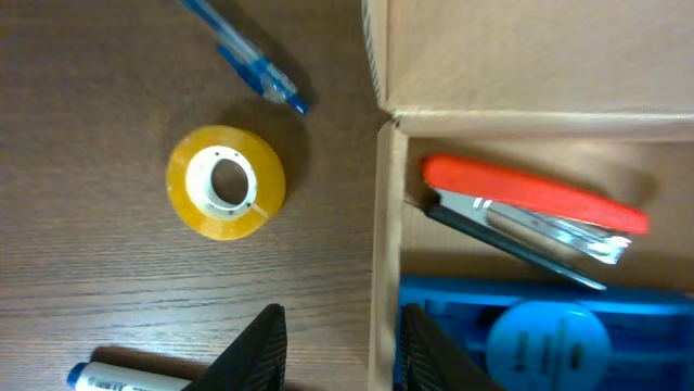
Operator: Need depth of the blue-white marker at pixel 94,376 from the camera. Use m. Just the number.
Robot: 0.196
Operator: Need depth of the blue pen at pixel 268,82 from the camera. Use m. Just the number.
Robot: 0.170
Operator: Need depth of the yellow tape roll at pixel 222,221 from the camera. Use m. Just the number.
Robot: 0.171
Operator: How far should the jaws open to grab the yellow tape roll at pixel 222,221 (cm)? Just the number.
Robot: 5.7
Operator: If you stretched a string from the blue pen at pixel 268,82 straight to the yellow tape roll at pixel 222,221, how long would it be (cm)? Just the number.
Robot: 7.1
